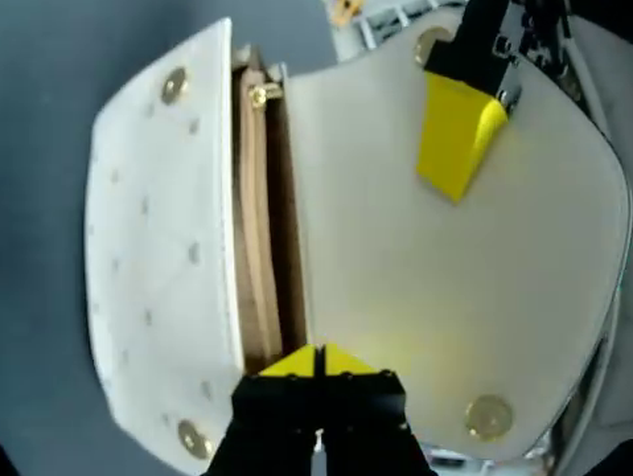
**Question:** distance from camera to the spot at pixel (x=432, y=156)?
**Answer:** 9.1 cm

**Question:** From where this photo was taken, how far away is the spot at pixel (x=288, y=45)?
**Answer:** 35.3 cm

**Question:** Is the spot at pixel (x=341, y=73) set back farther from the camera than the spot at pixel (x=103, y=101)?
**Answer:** no

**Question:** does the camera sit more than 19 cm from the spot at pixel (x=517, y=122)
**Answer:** no

